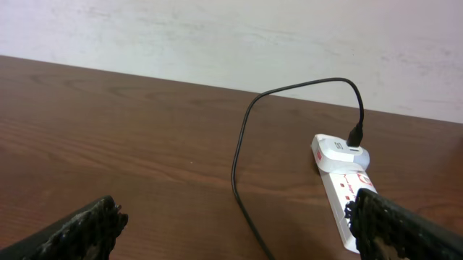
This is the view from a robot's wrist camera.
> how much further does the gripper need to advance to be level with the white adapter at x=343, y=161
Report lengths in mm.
209
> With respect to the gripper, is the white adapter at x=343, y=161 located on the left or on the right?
right
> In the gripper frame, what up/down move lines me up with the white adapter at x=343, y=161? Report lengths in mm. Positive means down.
107
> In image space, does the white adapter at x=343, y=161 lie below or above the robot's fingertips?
above
